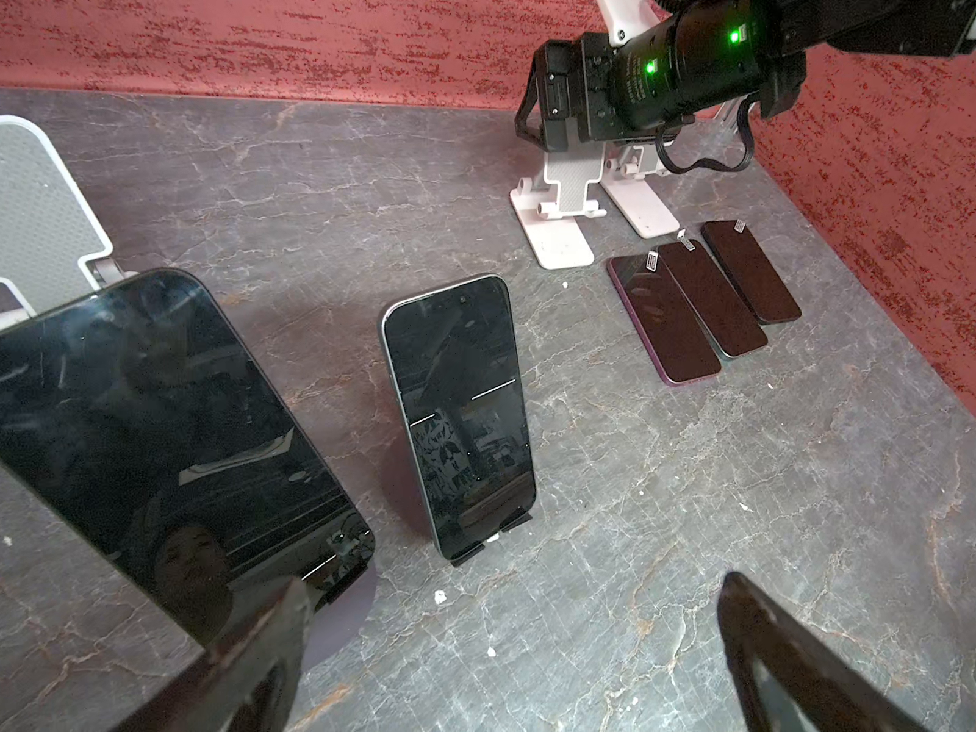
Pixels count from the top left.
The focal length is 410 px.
Bucketing x into two bins where bin 0 is the left half, which does the dark phone at (662, 316) fall in, column 0 or column 1?
(A) column 0 (B) column 1
-> (B)
In the unaltered camera image, is the smaller phone at (728, 318) to the right or left of the gripper?
(A) right (B) left
-> (A)
